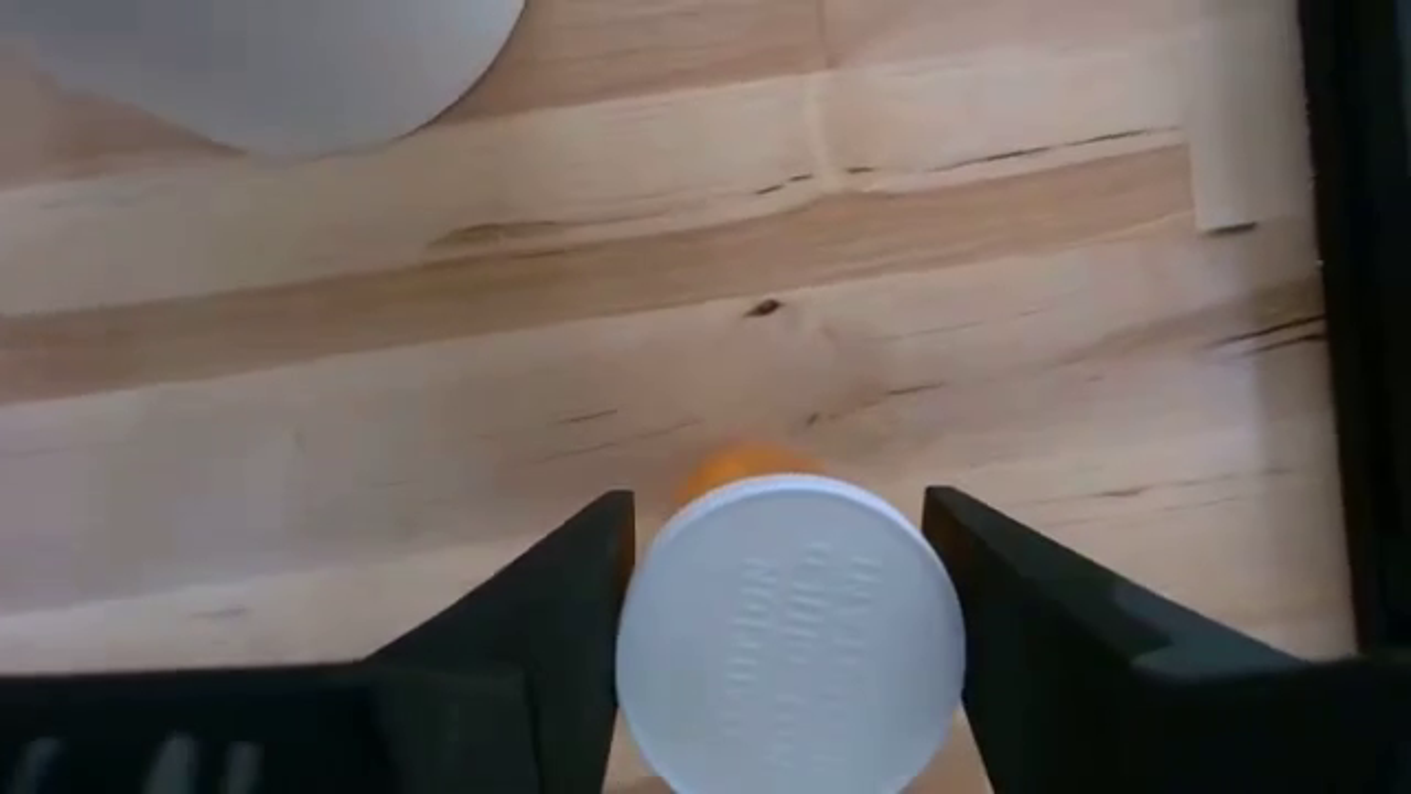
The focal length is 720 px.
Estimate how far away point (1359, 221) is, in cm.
15.0
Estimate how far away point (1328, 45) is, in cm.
15.1
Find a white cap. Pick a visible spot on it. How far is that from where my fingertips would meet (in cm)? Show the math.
Where the fingertips would meet: pixel (788, 517), depth ~ 10.9 cm
White cap: pixel (790, 640), depth ~ 8.6 cm
Ahead = object depth - fingertip depth = 8.6 - 10.9 = -2.3 cm
Right of the fingertips ~ -0.2 cm
Down from the fingertips ~ 1.1 cm
Total distance = sqrt(ahead**2 + right**2 + down**2) = sqrt((-2.3)**2 + (-0.2)**2 + 1.1**2) = 2.6 cm
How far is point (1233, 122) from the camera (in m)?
0.155
